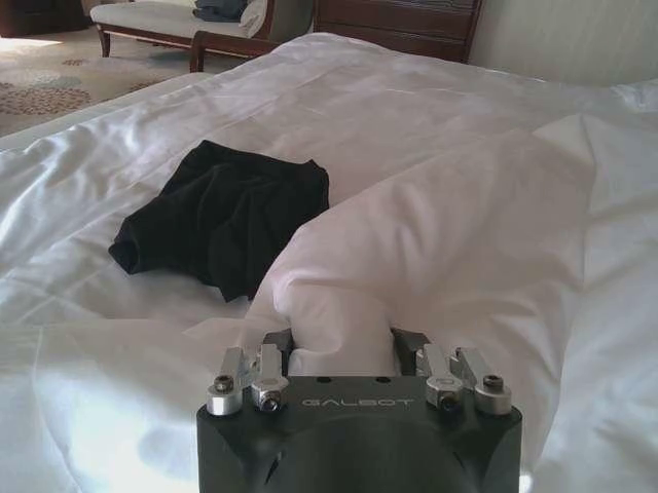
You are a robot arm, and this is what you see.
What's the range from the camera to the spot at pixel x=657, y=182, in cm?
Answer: roughly 38.7 cm
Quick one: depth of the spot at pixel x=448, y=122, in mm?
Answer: roughly 898 mm
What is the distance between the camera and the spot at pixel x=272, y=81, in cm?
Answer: roughly 105.8 cm
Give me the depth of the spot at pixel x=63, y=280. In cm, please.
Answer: roughly 43.2 cm
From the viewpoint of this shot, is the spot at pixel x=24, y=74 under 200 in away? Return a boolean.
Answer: true
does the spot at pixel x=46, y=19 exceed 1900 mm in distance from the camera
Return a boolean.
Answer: true
